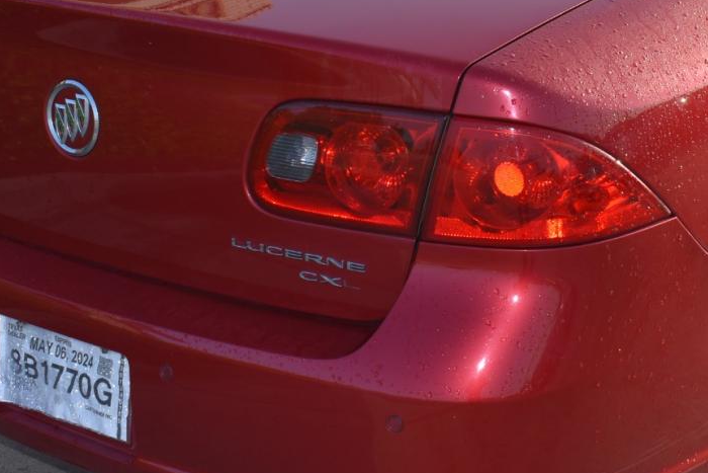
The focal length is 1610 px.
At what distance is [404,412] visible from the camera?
7.58 ft

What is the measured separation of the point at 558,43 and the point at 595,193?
0.23 m

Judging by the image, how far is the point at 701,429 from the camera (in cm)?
259

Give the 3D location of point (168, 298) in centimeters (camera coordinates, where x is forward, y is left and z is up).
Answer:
(258, 29, -10)

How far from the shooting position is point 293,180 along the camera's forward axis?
2.40 m

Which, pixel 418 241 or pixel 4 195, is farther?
pixel 4 195

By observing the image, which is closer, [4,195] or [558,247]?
[558,247]

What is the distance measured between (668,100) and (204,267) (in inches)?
29.9

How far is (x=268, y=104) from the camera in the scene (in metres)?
2.41

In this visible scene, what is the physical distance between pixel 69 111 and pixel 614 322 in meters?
0.94

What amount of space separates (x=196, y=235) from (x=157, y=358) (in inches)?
7.9

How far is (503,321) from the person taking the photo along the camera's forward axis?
7.51 ft

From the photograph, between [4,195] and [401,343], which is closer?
[401,343]

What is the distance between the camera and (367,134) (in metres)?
2.34

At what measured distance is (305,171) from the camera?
2390 mm

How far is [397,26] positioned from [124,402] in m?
0.75

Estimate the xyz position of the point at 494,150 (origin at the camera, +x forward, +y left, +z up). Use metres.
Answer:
(2.27, -0.20, 0.12)

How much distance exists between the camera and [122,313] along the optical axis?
2.58 m

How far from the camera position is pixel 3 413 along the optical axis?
2.81 meters

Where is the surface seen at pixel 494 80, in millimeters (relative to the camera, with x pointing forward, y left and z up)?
(2273, -199, 221)

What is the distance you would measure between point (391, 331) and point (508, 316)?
171 millimetres
